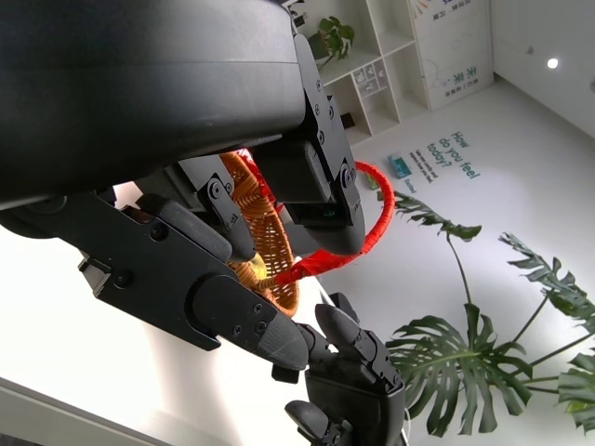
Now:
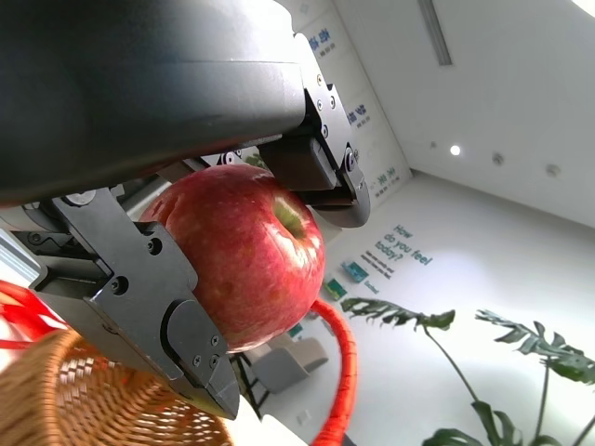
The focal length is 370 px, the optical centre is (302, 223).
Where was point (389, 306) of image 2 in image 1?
[421, 206]
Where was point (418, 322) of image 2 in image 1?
[443, 228]
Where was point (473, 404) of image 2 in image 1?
[466, 305]
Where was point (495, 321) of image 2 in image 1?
[516, 246]
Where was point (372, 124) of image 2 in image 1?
[470, 8]
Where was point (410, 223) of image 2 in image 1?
[470, 133]
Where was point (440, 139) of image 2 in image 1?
[540, 47]
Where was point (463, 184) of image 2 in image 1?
[544, 104]
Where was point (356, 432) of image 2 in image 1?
[357, 301]
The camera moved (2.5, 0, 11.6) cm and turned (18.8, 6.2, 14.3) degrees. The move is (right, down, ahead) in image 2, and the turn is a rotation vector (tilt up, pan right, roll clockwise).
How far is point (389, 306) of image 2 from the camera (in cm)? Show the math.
In image 1: (421, 206)
Lens distortion: small
Corrected for the turn = (421, 206) rotated by (-18.8, -6.2, -14.3) degrees = (388, 303)
Shift in y = 303 - 306 = -3 px, too small to triangulate
Estimated depth ≈ 205.7 cm
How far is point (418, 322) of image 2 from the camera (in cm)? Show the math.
In image 1: (443, 228)
Lens distortion: small
Corrected for the turn = (443, 228) rotated by (-18.8, -6.2, -14.3) degrees = (416, 319)
Shift in y = 319 - 322 = -3 px, too small to triangulate
Estimated depth ≈ 199.0 cm
